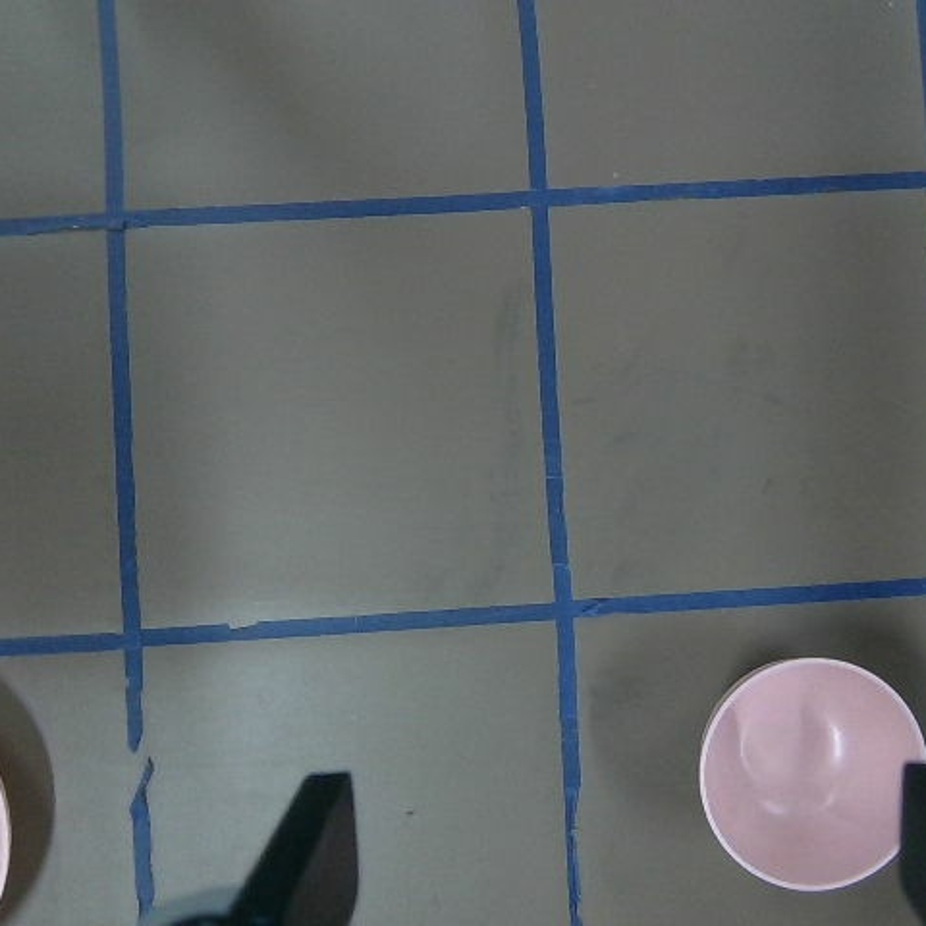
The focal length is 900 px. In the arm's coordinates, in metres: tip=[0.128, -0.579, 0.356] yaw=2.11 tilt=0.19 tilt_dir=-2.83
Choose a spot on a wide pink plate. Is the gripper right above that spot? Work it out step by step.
Wide pink plate: at (811, 741)
Going straight down, the gripper lands at: (558, 618)
Offset right in the picture ~ 0.142 m
Offset up in the picture ~ -0.073 m
Picture right, in the arm's axes = (cos(yaw), sin(yaw)) = (cos(2.11), sin(2.11)) = (-0.513, 0.858)
Picture up, in the arm's axes = (-sin(yaw), cos(yaw)) = (-0.858, -0.513)
Move = offset right * picture right + offset up * picture up = 0.142 * (-0.513, 0.858) + (-0.073) * (-0.858, -0.513) = (-0.010, 0.159) m
Goal = tip + move = (0.128, -0.579) + (-0.010, 0.159) = (0.118, -0.420) m
Length of the move = sqrt((-0.010)**2 + 0.159**2) = 0.159 m
Lined up (within 0.02 m)? 0.159 >= 0.02, so no
